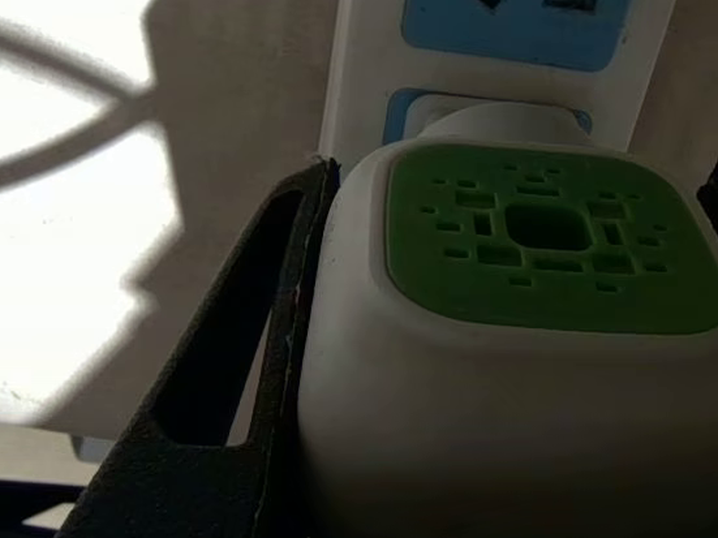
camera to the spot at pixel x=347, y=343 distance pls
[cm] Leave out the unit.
8

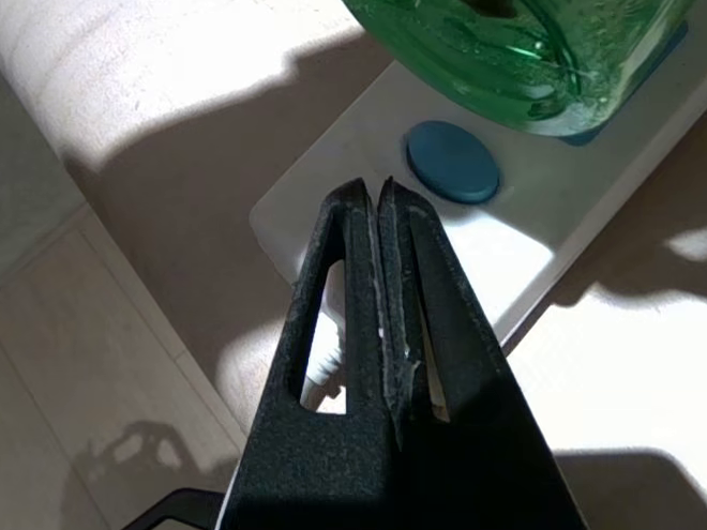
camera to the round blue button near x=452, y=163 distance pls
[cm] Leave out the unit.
13

